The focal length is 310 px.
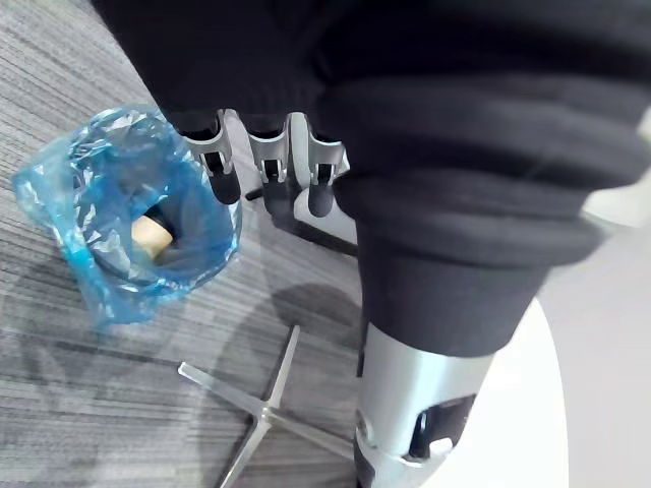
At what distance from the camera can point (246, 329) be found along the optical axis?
0.674 m

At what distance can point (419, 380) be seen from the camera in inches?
3.03

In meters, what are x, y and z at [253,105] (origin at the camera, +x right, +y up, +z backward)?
(-0.022, 0.041, -0.086)

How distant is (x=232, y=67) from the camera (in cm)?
7.2

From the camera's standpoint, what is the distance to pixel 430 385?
7.7cm

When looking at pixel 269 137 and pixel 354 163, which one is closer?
pixel 354 163

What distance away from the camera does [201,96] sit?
8.4cm

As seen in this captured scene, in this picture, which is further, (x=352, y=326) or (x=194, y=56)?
(x=352, y=326)

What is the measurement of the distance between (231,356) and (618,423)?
81.0 cm

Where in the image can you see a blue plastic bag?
(97, 219)

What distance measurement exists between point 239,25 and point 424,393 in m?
0.092

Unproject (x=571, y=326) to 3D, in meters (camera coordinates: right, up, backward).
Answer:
(0.581, -0.180, -0.753)

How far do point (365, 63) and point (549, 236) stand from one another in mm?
49

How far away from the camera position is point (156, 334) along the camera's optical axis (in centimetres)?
55.9

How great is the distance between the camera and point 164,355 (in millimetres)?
565

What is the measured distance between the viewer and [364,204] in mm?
68

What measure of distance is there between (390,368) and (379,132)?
57 millimetres

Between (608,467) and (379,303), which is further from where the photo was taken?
(608,467)
